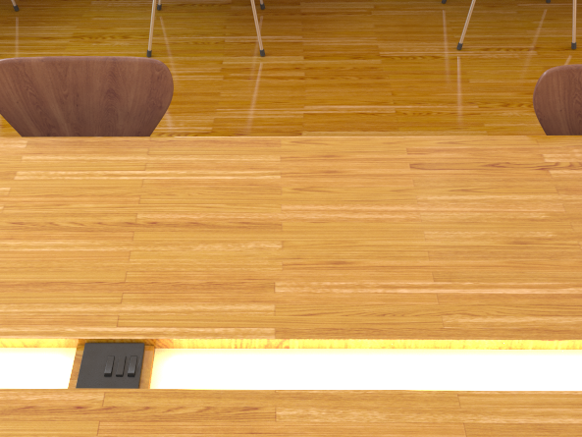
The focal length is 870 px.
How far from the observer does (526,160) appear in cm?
165

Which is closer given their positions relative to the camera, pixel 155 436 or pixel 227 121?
pixel 155 436

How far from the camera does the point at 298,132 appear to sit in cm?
275

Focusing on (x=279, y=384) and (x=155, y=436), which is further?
(x=279, y=384)

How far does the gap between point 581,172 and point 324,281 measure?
56 cm

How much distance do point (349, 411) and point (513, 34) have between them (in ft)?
7.73

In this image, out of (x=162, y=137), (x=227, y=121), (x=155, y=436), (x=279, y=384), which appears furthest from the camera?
(x=227, y=121)

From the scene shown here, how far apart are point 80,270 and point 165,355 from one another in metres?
0.22

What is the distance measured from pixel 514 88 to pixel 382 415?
1.99 meters

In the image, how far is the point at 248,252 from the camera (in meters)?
1.45

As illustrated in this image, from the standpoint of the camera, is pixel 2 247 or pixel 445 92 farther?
pixel 445 92

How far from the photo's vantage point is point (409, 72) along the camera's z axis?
119 inches

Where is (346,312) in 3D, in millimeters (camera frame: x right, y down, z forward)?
(85, 144, 1353)

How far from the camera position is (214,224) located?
1.50m

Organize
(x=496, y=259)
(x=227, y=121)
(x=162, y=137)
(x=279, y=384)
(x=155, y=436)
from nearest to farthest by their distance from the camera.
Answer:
(x=155, y=436)
(x=279, y=384)
(x=496, y=259)
(x=162, y=137)
(x=227, y=121)

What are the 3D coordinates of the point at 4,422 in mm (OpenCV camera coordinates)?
(-392, 279, 1186)

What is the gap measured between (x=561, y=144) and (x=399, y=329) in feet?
1.95

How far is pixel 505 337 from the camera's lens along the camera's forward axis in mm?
1322

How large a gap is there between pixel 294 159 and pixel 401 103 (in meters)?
1.32

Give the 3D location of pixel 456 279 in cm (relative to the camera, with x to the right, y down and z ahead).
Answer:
(26, 10, 141)

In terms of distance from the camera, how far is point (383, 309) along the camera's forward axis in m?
1.36

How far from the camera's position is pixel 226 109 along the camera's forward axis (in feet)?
9.34

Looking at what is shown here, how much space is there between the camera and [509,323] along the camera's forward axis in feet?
4.41
